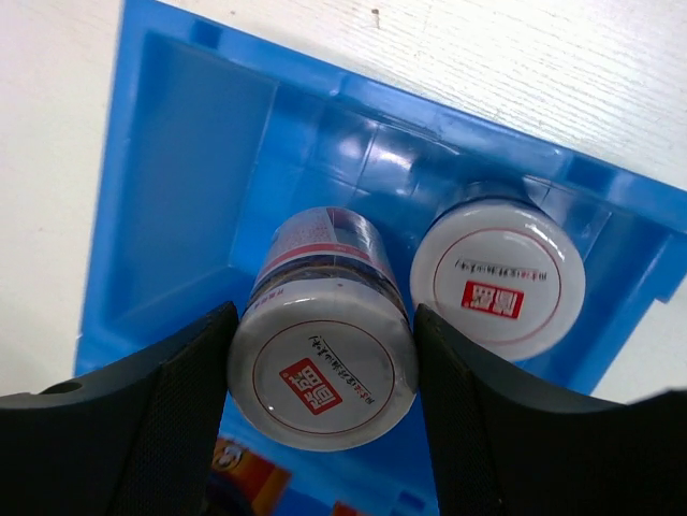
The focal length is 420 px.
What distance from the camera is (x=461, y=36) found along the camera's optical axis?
22.1 cm

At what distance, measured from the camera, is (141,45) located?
15.6 cm

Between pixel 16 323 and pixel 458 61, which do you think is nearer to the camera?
pixel 458 61

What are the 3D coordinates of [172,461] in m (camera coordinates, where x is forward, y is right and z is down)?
(0.092, -0.038, 0.043)

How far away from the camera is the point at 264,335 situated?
12.1 cm

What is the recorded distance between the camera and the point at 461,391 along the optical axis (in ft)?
0.290

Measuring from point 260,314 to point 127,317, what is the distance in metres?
0.121

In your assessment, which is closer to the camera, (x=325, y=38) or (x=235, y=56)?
(x=235, y=56)

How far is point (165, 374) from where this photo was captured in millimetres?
88

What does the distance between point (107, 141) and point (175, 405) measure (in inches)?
4.99

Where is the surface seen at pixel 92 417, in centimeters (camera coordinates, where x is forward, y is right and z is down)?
(6.3, -3.8, 2.3)

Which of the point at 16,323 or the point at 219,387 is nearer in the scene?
the point at 219,387

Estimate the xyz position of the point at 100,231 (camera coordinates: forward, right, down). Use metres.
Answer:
(0.183, -0.107, -0.014)

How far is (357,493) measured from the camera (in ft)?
0.585

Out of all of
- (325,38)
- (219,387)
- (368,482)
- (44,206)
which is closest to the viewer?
(219,387)

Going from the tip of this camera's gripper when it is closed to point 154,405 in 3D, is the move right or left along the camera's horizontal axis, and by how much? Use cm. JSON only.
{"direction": "left", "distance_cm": 3.1}

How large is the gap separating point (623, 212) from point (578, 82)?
0.389 ft

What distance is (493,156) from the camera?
0.131m

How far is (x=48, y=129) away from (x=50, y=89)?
29 millimetres

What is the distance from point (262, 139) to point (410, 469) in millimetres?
203

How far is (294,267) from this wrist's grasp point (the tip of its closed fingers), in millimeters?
23

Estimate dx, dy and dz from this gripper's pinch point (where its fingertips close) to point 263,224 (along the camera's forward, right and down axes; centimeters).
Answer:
(13.0, -4.7, -4.3)

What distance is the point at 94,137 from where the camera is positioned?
30.2cm

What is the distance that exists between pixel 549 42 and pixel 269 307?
0.198 metres

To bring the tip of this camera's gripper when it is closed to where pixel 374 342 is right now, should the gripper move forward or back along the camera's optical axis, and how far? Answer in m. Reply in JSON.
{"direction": "back", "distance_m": 0.027}

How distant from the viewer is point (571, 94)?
21.3 cm

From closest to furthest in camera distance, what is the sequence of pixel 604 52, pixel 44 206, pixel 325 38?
pixel 604 52 → pixel 325 38 → pixel 44 206
